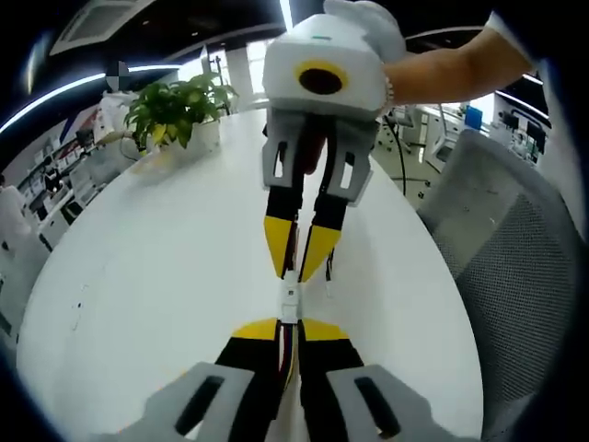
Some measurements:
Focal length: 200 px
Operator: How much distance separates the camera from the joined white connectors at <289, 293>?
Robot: 13.8 centimetres
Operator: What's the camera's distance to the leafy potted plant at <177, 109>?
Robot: 42.2 centimetres
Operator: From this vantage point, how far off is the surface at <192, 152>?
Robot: 53.6 centimetres
